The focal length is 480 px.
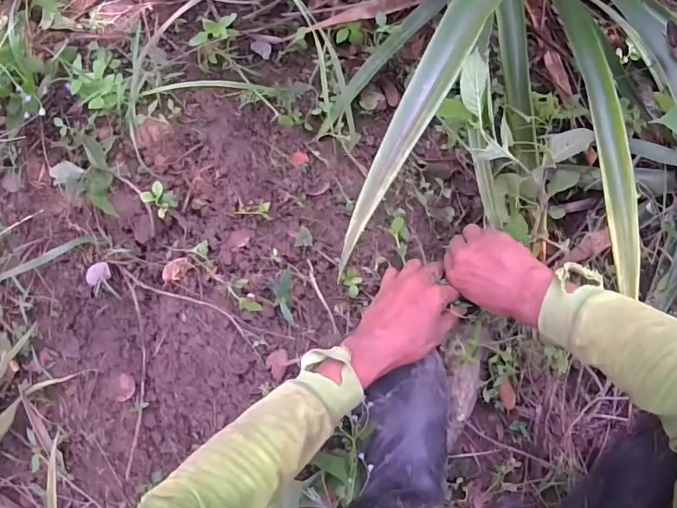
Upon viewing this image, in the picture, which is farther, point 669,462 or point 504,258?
point 504,258

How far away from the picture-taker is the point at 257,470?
0.372 meters

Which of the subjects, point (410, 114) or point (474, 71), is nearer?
point (410, 114)

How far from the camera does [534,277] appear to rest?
44.9 cm

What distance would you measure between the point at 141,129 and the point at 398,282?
1.169 feet

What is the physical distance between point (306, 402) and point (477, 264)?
230 millimetres

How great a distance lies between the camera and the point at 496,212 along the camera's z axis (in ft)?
1.746

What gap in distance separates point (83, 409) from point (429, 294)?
46.0 centimetres

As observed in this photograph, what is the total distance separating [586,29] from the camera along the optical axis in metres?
0.474

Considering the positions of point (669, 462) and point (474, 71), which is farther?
point (474, 71)

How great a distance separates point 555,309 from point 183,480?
0.362 metres

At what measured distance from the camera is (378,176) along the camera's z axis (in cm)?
33.5

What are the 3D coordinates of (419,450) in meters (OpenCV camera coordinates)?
(0.088, 0.218, 0.492)

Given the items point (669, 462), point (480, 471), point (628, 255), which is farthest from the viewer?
point (480, 471)

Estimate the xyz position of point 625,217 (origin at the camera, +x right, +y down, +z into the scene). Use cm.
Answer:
(31.1, -4.1, 45.0)

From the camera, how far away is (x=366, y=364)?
1.487 ft

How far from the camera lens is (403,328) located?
471 millimetres

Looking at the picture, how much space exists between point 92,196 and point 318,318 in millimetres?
302

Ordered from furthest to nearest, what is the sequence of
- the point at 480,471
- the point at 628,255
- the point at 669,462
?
the point at 480,471, the point at 628,255, the point at 669,462

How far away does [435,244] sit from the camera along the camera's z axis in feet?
2.032

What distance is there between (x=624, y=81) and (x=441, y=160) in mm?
320

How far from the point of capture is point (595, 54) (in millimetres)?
464

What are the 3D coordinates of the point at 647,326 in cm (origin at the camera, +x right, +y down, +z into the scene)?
(25.1, 5.9, 32.6)
